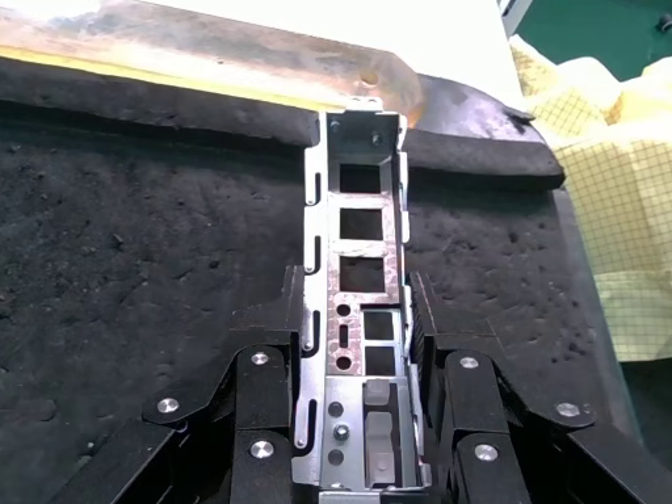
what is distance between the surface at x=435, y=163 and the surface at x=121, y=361 ~14.3 centimeters.
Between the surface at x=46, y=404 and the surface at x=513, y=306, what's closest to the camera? The surface at x=46, y=404.
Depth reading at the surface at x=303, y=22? ~31.1 centimeters.
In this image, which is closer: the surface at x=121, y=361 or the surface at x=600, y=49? The surface at x=121, y=361.
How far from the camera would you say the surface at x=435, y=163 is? ~23.7 centimeters.
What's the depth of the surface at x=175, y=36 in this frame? ~24.2 centimeters.
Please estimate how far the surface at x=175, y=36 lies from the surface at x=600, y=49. ~220.2 centimeters.
